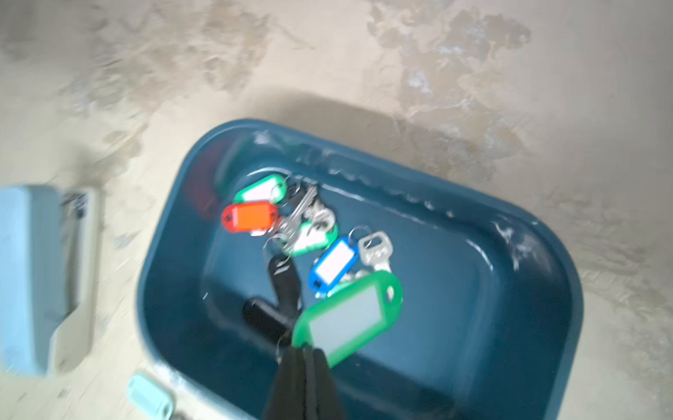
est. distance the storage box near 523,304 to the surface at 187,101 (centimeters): 31.0
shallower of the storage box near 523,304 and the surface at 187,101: storage box near 523,304
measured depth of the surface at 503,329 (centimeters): 21.5
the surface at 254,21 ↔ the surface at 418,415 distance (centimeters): 34.1
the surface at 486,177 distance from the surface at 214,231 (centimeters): 22.4
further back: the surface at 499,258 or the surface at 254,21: surface at 254,21
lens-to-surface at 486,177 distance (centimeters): 24.1
